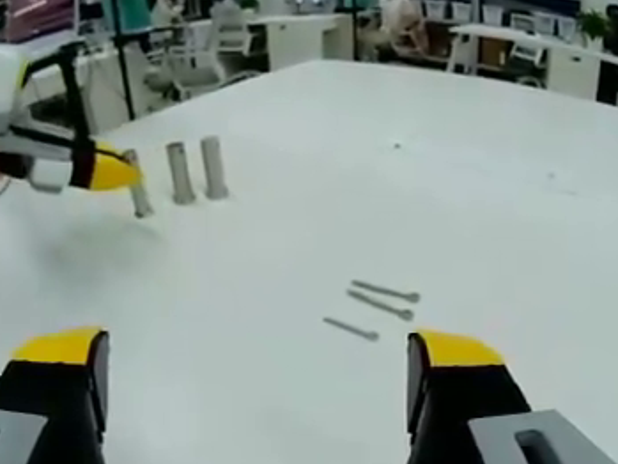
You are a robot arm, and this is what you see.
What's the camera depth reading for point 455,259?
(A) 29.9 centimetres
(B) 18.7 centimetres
(A)
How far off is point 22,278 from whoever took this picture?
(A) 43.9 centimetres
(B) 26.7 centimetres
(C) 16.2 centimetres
(B)
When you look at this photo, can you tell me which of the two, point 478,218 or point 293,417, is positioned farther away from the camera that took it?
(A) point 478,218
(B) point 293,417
(A)
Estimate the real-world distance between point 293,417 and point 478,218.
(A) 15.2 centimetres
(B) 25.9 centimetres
(B)
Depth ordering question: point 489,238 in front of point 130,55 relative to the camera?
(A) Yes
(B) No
(A)
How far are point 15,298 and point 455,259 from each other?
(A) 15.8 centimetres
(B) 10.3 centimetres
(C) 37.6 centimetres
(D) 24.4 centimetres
(C)
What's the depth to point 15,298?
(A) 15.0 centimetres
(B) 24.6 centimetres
(B)
